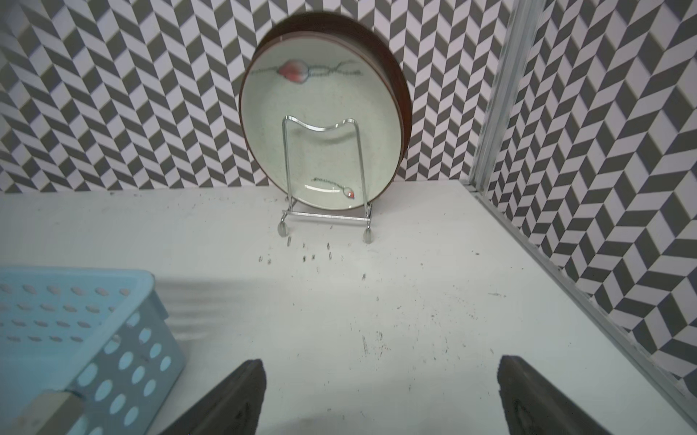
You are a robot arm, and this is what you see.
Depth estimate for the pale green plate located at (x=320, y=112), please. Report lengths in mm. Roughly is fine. Around 259 mm
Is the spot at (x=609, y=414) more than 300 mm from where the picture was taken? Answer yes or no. No
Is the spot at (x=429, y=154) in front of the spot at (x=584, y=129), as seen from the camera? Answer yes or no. No
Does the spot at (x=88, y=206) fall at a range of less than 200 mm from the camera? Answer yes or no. No
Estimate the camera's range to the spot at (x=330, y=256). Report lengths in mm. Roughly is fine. Around 299 mm
